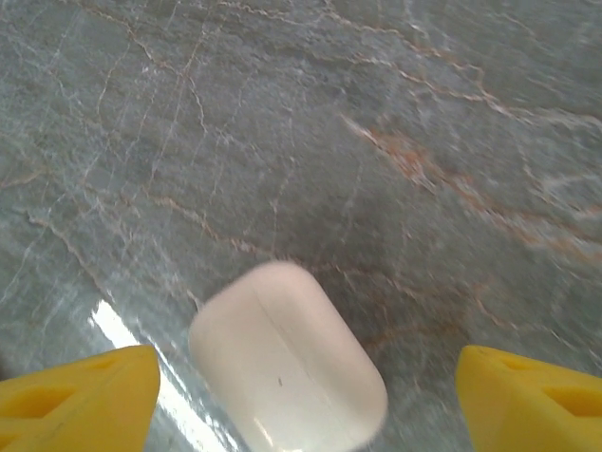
Which lies at the greater depth: pixel (283, 105) or pixel (92, 394)?
1. pixel (283, 105)
2. pixel (92, 394)
Answer: 1. pixel (283, 105)
Which lies at the greater depth: pixel (564, 376) or the white case at (288, 359)?
1. pixel (564, 376)
2. the white case at (288, 359)
Answer: 2. the white case at (288, 359)
Which lies at the greater depth: pixel (76, 73) or pixel (506, 364)?
1. pixel (506, 364)
2. pixel (76, 73)
Answer: 2. pixel (76, 73)
distance camera pixel (33, 194)
1. 91 mm
2. 133 mm
Answer: 2. 133 mm
